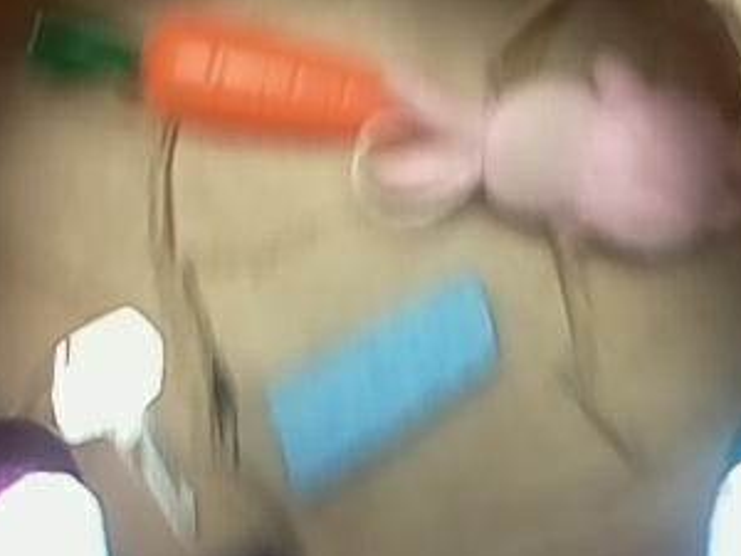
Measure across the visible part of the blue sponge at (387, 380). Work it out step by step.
Physical size ≈ 6.8 cm
Opposite edges: (280, 449), (490, 314)
Apparent size = √((490 - 280)² + (449 - 314)²) = 250 px
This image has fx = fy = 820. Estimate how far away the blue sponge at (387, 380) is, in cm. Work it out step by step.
Distance from the camera = focal length × physical size / apparent size = 820 × 6.8 / 250 = 22.3 cm
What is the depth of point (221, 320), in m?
0.23
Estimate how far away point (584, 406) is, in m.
0.23
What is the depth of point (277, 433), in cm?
22.4
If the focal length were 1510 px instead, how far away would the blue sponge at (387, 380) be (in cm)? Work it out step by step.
Distance from the camera = focal length × physical size / apparent size = 1510 × 6.8 / 250 = 41.1 cm
